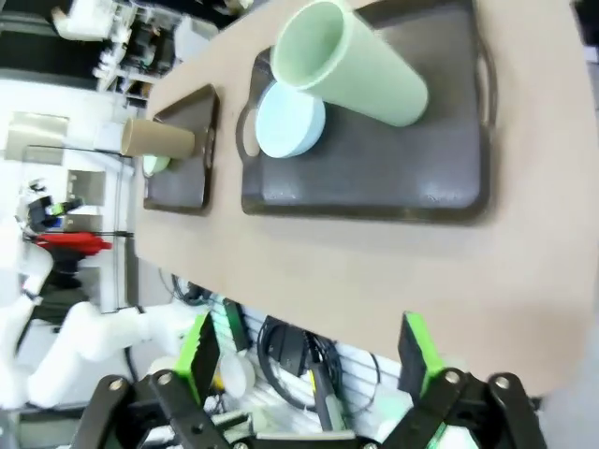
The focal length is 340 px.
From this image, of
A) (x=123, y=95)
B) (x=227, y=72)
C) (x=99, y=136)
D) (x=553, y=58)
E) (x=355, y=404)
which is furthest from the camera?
(x=99, y=136)

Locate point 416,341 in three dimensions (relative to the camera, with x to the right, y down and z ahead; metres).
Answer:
(0.045, 0.041, 0.120)

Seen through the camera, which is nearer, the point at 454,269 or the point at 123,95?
the point at 454,269

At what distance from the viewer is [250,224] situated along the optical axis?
1.892 feet

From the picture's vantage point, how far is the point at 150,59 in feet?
8.415

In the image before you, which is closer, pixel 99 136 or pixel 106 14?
pixel 106 14

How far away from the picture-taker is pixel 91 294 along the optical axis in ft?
11.993

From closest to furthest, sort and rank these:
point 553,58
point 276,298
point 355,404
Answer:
point 553,58 < point 276,298 < point 355,404

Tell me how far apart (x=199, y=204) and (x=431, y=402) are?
0.677m

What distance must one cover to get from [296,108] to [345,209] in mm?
143

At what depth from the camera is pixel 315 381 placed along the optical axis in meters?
0.591

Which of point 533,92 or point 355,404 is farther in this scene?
point 355,404

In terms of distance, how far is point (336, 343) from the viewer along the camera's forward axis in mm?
625

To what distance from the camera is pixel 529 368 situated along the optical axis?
0.256 meters

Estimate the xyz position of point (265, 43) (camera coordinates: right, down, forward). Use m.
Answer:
(-0.066, -0.358, 0.566)

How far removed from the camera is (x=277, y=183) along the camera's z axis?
20.47 inches

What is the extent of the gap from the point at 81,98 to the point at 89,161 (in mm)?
822

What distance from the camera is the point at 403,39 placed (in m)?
0.359

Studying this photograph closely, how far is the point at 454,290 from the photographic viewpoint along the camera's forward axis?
32.3 centimetres

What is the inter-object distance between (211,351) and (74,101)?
14.863 ft

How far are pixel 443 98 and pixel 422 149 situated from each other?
0.204 feet

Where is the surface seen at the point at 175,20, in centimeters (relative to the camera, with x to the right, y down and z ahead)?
(-126.6, -216.3, 278.5)

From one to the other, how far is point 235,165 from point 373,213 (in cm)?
33.0
